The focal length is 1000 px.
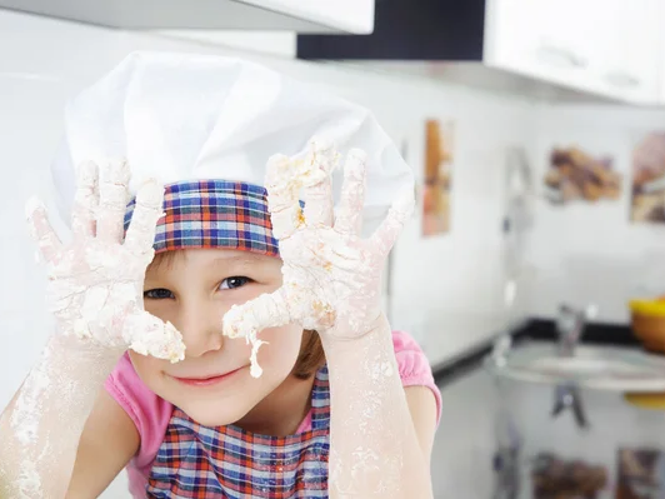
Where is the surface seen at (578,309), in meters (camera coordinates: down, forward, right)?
(0.15, 2.51, 0.62)

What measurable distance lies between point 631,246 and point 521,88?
2.61 feet

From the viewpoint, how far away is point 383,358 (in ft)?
2.26

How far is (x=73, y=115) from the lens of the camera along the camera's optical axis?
76 centimetres

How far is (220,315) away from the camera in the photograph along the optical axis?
0.73 metres

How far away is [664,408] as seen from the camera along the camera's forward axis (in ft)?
6.78

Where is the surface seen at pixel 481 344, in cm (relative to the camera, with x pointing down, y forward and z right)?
(24, 252, 38)

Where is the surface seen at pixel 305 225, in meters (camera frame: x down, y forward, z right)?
(-0.01, 0.63, -0.02)

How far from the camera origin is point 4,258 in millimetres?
992

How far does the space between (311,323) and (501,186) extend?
202cm

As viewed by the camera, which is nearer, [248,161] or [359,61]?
[248,161]

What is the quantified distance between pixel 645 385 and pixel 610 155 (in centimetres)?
79

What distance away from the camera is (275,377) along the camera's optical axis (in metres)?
0.78

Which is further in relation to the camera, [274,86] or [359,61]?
[359,61]

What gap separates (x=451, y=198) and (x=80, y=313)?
1.65 metres

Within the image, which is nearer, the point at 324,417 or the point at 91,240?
the point at 91,240

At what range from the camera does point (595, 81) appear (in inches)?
71.4

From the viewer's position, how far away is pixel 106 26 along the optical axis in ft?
3.61

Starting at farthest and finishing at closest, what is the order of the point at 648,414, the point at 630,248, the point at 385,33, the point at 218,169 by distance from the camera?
the point at 630,248 → the point at 648,414 → the point at 385,33 → the point at 218,169

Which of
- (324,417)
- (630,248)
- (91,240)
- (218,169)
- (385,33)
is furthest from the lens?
(630,248)

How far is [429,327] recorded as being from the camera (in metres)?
2.14

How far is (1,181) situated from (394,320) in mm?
1044

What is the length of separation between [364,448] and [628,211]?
7.28ft
